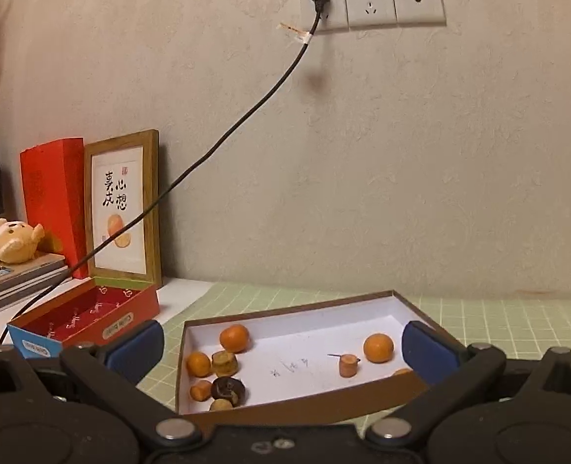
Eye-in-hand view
In terms of distance to the camera, between point (13,161) and point (310,232) the larger belongs to point (13,161).
A straight line from point (310,232) to point (228,403) would be 15.8 inches long.
Along the camera's viewing axis, point (325,369) is 17.4 inches out.
